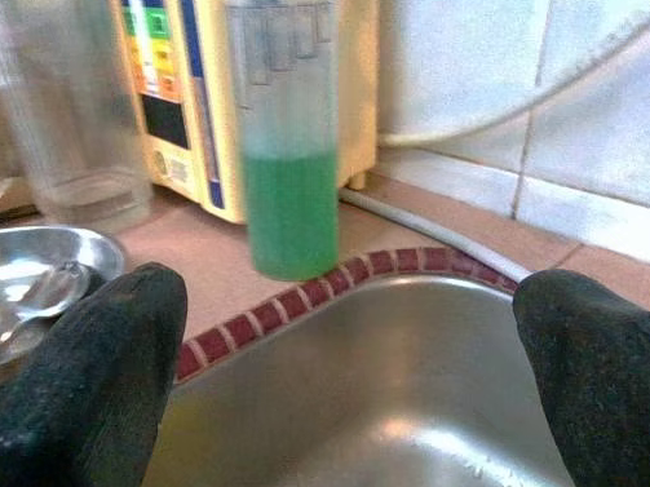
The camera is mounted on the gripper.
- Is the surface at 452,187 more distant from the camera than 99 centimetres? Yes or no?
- no
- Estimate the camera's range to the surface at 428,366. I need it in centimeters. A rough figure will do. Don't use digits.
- thirty-seven centimetres
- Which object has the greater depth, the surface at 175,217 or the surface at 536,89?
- the surface at 175,217
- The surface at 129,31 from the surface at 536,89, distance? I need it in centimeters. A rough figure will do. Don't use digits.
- twenty-eight centimetres
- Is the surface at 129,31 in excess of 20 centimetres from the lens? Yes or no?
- yes
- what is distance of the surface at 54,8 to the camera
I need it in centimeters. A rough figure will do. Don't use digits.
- thirty-four centimetres
